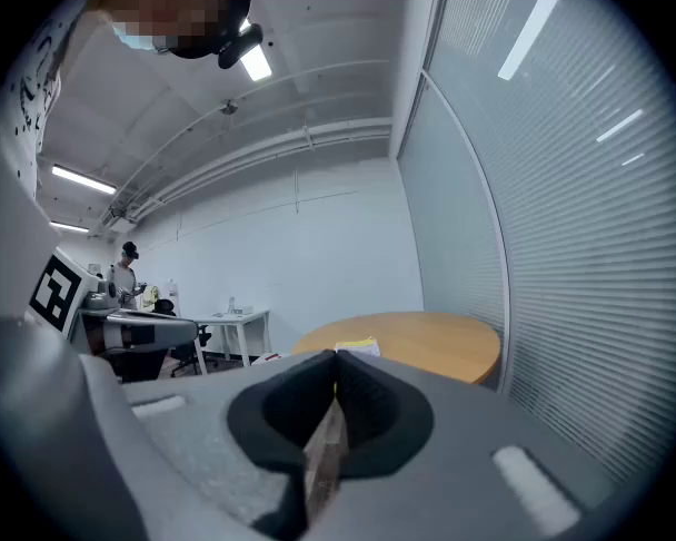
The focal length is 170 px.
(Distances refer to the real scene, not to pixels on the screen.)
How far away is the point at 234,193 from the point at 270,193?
714mm

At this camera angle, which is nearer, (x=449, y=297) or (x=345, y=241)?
(x=449, y=297)

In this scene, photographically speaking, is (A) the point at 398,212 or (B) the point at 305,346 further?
(A) the point at 398,212

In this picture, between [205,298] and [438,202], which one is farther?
[205,298]

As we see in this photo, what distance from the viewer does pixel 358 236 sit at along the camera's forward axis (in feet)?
6.788

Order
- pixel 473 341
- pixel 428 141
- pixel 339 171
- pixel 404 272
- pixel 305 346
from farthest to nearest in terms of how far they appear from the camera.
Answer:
pixel 339 171 → pixel 404 272 → pixel 428 141 → pixel 305 346 → pixel 473 341

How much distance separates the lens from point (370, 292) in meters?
2.010

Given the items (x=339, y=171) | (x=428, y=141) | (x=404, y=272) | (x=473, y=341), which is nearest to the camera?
(x=473, y=341)

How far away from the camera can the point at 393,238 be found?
2010 millimetres

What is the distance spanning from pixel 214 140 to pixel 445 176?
323.5cm

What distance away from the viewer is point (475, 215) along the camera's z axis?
29.31 inches

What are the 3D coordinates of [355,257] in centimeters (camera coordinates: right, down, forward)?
(21.3, -15.8, 205.8)

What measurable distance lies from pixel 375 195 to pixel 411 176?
635 millimetres

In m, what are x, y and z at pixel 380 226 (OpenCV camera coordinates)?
(0.541, -0.554, 2.040)

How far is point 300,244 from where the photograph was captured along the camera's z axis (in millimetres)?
2151

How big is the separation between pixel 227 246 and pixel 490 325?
303.0 cm

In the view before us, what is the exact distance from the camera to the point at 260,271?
7.188ft

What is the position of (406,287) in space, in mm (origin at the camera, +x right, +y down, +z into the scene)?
(826, 210, 1941)

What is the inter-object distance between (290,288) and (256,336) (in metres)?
0.867

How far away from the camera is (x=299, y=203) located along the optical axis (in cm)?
219.2

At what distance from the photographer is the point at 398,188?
194.9 cm

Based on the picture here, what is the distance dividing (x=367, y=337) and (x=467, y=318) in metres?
0.598

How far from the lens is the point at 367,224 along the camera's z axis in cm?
206.4
